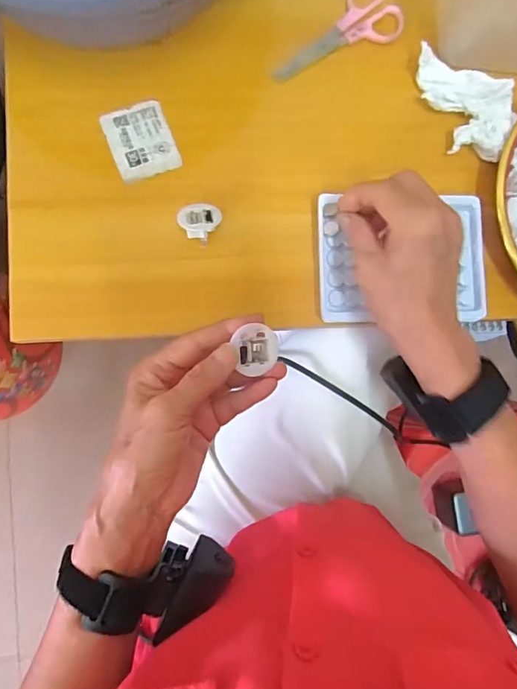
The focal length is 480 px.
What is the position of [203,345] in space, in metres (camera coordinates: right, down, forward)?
(-0.034, 0.001, 0.296)

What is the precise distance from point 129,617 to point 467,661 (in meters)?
0.184

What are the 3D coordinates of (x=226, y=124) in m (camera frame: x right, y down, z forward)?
(-0.029, -0.194, 0.431)

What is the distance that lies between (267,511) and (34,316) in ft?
0.805

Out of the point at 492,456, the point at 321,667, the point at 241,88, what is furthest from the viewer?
the point at 241,88

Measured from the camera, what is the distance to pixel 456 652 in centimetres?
22.4

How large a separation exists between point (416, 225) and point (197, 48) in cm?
26.9

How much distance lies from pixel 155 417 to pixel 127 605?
0.113 meters

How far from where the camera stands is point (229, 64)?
0.424 meters

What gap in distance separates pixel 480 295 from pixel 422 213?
5.06 inches

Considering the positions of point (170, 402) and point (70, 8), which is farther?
point (70, 8)

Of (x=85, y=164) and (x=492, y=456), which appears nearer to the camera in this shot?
(x=492, y=456)

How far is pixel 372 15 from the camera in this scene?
1.333 feet

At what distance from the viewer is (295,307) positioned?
386mm

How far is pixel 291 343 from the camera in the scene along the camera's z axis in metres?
0.417

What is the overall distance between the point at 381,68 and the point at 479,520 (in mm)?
367

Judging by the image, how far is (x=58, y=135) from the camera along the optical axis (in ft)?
1.261

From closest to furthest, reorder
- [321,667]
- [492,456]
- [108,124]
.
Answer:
[321,667]
[492,456]
[108,124]

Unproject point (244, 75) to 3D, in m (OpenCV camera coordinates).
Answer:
(-0.012, -0.235, 0.427)

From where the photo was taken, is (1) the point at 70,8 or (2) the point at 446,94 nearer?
(1) the point at 70,8

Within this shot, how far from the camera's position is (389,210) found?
298mm

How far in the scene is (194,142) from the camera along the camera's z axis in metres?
0.427

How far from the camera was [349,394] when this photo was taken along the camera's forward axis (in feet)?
1.321
